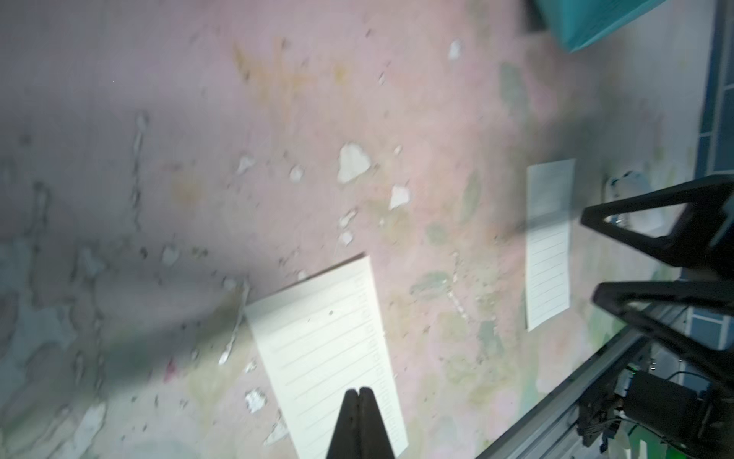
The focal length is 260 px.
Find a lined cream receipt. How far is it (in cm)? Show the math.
Position in the image: (317, 326)
Endpoints: (270, 380), (388, 355)
Size in the image = √((388 − 270)² + (380 − 355)²) = 121 px
Real size ≈ 7.1 cm
Distance from the camera = focal length × real size ÷ size in the image = 260 × 7.1 ÷ 121 = 15.3 cm
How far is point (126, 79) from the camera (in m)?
0.091
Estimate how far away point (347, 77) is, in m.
0.128
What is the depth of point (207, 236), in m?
0.109
